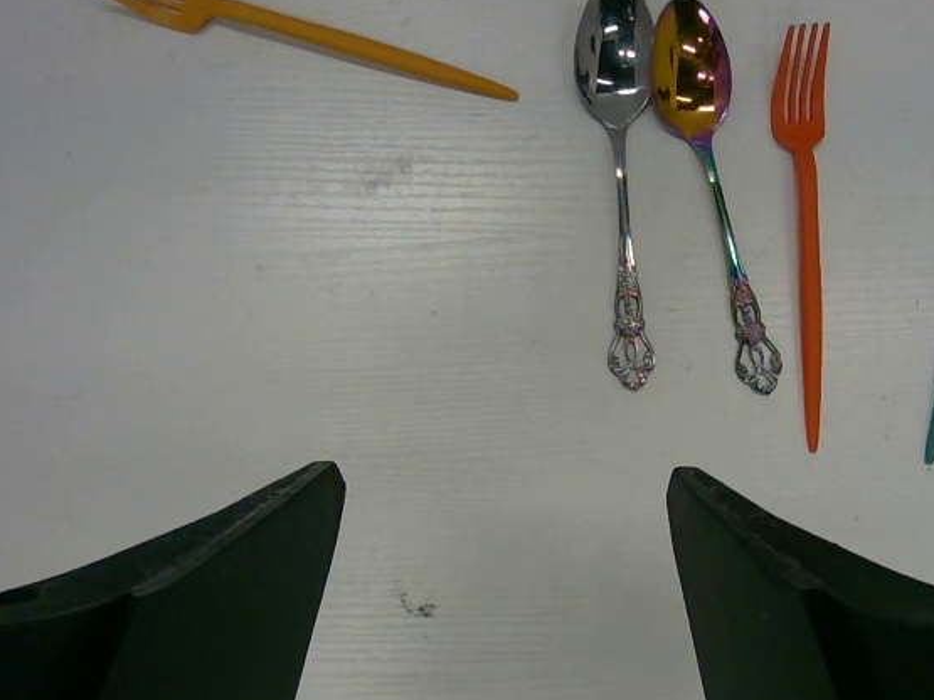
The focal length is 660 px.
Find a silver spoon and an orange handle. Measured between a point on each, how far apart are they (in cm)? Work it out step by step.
Silver spoon: at (615, 32), depth ≈ 25.5 cm
Orange handle: at (801, 159), depth ≈ 27.8 cm
Offset across the image ≈ 9.2 cm
Depth offset = 27.8 − 25.5 = 2.3 cm
Distance = √(offset across the image² + depth offset²) = √(9.2² + 2.3²) = 9.5 cm
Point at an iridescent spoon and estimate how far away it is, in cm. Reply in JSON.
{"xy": [694, 81], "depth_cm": 26.0}
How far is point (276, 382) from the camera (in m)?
0.280
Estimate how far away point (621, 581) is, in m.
0.289
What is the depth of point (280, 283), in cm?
27.7
